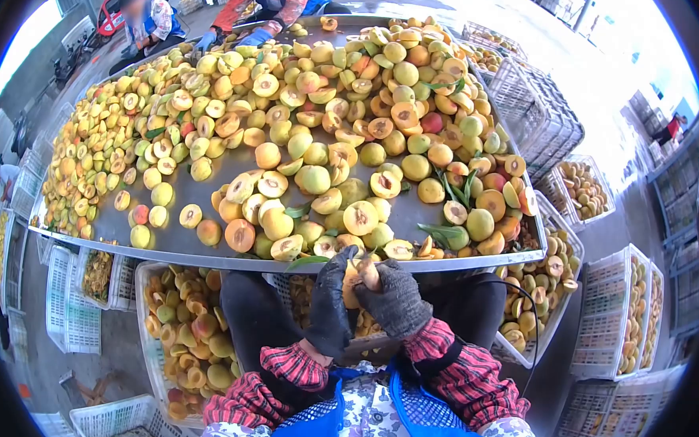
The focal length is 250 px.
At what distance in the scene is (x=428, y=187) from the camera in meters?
0.506

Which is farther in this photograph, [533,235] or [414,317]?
[533,235]

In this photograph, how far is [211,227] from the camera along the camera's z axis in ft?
1.515

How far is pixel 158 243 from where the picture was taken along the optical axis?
469 mm

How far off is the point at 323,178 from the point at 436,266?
0.276 m

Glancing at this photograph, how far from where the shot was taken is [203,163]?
518mm

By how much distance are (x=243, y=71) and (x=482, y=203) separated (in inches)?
27.14

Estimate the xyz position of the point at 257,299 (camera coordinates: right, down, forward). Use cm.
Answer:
(-15.7, 14.0, 38.3)

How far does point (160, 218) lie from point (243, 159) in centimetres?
27.4

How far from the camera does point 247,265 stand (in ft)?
1.355

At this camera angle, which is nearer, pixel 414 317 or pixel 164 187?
pixel 414 317

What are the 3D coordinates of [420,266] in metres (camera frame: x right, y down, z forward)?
(0.124, 0.085, 0.411)

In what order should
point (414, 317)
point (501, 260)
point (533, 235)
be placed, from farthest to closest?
point (533, 235)
point (501, 260)
point (414, 317)

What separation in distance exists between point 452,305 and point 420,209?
0.733 feet

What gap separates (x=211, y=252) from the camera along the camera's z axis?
0.464 m

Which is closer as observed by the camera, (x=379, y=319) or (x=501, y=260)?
(x=379, y=319)

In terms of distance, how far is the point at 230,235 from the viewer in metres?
0.448

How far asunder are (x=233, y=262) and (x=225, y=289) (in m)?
0.055

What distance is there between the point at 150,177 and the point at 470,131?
84.6cm

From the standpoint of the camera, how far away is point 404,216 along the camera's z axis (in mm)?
518

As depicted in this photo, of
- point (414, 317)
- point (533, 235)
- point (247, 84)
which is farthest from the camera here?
point (247, 84)

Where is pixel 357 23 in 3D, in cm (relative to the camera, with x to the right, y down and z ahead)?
(4.7, -105.2, 100.9)

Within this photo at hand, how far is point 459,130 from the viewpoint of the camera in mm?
550
